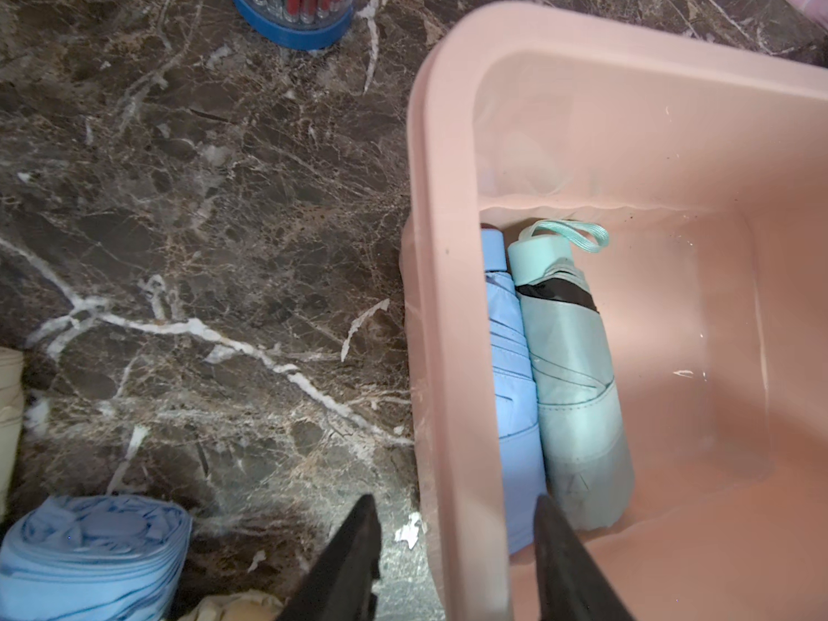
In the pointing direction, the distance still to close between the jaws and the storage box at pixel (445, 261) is 1.3 centimetres.
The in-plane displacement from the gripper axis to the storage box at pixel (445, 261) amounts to 0.2 centimetres to the left and 5.9 centimetres up.
